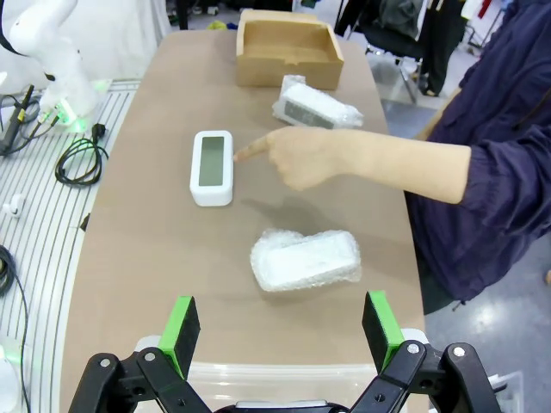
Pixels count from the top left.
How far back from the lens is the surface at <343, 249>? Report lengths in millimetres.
434 mm

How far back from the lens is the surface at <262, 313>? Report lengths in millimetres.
461 mm

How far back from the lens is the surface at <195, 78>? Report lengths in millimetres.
702 mm

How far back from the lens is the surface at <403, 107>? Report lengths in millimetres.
2119 mm

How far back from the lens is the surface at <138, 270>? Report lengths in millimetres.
473 mm

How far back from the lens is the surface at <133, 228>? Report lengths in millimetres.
507 mm

